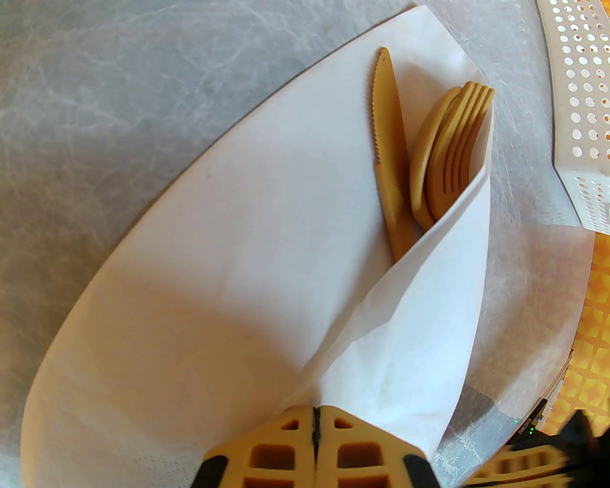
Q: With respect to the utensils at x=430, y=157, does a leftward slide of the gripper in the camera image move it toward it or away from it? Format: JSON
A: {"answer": "away from it"}
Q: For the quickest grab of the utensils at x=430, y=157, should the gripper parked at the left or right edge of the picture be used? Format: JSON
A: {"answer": "right"}
